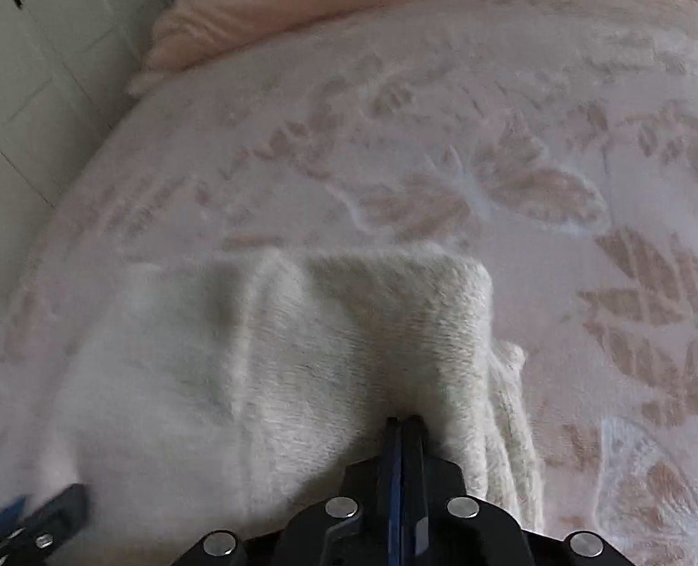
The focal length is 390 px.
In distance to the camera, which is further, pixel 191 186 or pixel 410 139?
pixel 191 186

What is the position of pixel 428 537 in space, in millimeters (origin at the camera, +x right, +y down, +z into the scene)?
(15, 53, 68)

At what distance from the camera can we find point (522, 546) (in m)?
0.056

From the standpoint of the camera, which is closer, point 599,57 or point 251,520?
point 251,520

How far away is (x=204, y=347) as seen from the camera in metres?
0.158

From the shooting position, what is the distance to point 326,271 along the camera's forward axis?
151 millimetres

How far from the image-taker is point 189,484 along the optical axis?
12.9 cm

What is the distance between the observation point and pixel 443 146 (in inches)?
10.38

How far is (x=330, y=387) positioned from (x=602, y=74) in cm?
36.9

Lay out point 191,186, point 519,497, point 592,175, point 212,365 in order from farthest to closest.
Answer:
1. point 191,186
2. point 592,175
3. point 212,365
4. point 519,497

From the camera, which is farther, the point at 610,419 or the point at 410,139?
the point at 410,139

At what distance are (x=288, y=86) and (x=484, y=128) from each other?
26.3 cm

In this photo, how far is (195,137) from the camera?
42.5cm

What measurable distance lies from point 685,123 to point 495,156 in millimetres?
180

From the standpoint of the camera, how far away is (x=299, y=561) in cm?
5.7

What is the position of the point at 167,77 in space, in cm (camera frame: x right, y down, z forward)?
(-40.4, -44.9, 69.7)

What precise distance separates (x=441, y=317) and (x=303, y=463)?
0.222 ft

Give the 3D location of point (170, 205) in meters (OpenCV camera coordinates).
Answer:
(-0.174, -0.078, 0.346)

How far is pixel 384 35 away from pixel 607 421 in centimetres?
51.3

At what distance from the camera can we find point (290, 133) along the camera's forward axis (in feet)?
1.132

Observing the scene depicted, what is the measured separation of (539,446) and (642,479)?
0.044 m

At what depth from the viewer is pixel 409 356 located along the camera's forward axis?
124mm

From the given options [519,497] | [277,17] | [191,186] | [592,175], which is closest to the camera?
[519,497]
